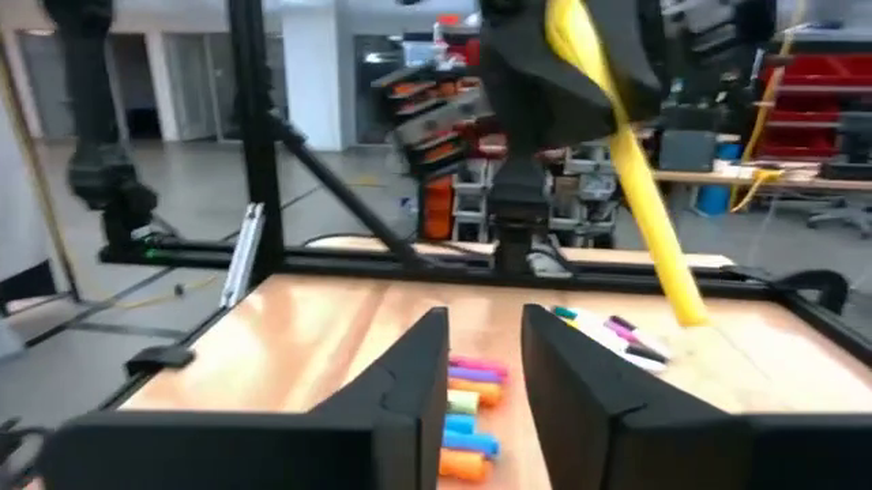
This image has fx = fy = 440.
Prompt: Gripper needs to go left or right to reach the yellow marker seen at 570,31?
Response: right

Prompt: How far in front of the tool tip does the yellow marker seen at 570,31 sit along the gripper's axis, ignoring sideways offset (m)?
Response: 0.091 metres

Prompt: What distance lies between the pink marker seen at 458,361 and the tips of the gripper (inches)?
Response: 13.1 inches

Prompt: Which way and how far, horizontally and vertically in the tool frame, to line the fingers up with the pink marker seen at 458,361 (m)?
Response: right: 0.009 metres and down: 0.198 metres

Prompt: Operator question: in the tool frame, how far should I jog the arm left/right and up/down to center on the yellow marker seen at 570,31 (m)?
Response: right: 0.040 metres and up: 0.074 metres

